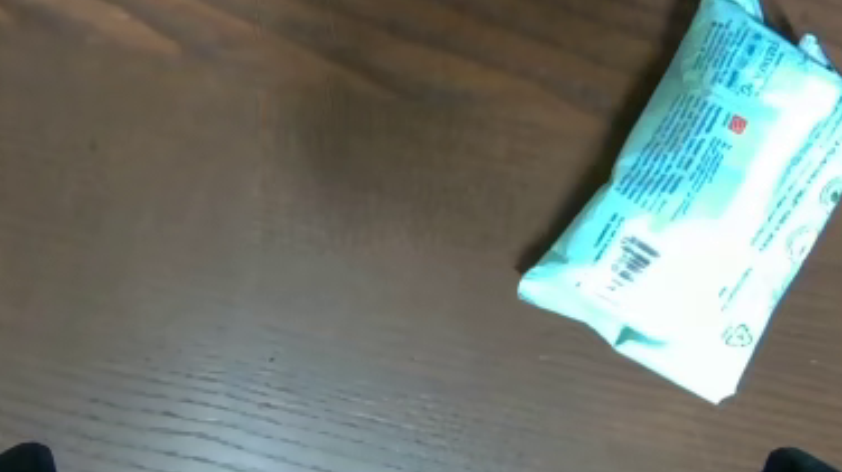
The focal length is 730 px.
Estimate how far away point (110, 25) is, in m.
0.259
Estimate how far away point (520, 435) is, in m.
0.264
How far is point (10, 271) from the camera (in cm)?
25.7
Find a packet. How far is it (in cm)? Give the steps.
Position in the image: (672, 262)
Endpoints: (633, 132), (811, 244)
Size in the image = sqrt((811 - 633)**2 + (244 - 132)**2) = 210 px
Physical size ~ 6.9 cm
Depth = focal length * physical size / size in the image = 730 * 6.9 / 210 = 24.0 cm
